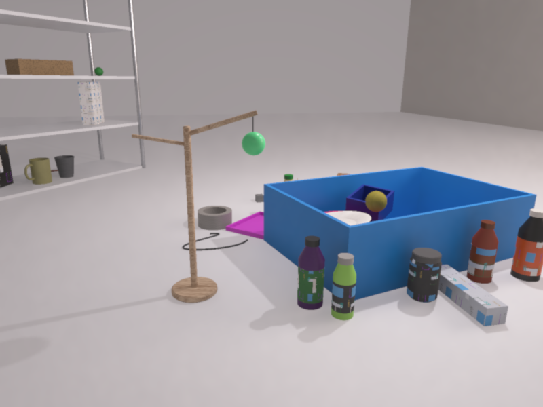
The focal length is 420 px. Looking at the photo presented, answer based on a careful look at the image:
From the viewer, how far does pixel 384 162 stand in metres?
2.408

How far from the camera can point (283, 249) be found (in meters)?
1.122

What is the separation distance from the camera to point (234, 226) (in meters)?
1.332

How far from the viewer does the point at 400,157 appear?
8.398 ft

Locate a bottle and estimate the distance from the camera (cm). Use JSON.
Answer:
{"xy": [311, 275], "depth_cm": 84.0}

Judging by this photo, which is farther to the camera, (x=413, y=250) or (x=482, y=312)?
(x=413, y=250)

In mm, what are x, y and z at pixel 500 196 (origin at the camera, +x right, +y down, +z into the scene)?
(644, -20, 1180)

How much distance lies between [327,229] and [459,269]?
376 mm

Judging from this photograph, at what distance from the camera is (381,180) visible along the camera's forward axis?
1363 millimetres

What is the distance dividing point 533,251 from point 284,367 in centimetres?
66.6

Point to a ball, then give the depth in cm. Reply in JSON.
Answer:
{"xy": [253, 143], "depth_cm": 81.8}

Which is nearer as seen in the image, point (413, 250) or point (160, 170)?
point (413, 250)

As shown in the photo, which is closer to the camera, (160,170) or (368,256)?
(368,256)

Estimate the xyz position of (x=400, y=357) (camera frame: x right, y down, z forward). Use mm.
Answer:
(220, 263, 718)

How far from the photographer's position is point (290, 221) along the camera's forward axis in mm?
1068

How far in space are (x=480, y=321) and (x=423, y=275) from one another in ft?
0.438

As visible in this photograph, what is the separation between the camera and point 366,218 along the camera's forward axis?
108.2 cm

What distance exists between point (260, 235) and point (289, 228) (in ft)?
0.600

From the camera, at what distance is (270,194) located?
115.3cm
